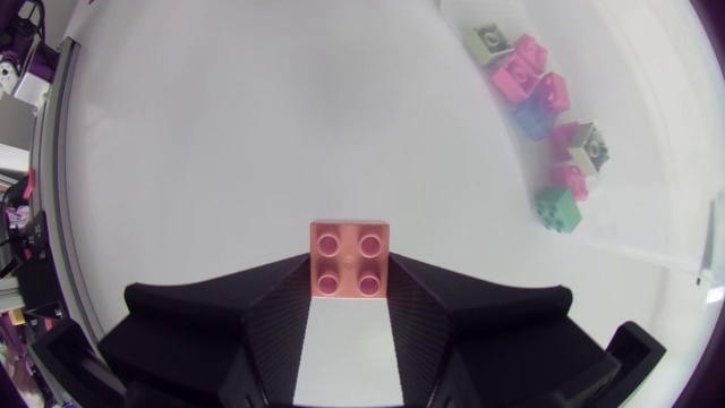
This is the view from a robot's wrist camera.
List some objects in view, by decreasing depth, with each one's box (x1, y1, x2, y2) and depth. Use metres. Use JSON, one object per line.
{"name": "blue toy brick", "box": [513, 93, 558, 141], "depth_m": 0.164}
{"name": "green toy brick", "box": [536, 187, 582, 233], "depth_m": 0.146}

